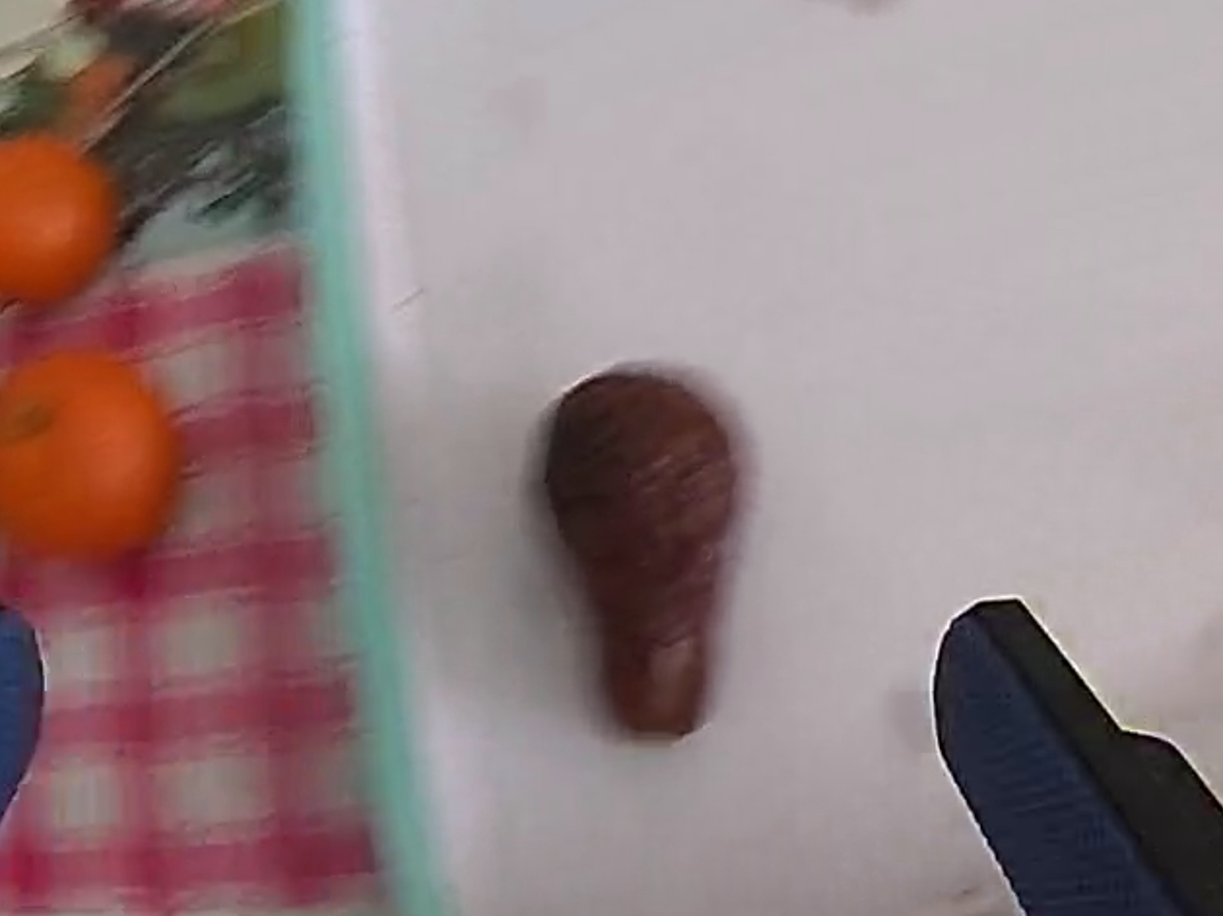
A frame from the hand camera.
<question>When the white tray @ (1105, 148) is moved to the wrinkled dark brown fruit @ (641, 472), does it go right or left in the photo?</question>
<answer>left</answer>
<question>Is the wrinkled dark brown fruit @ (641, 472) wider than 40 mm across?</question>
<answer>No</answer>
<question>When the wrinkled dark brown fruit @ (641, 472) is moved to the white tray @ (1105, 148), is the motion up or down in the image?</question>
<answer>up</answer>
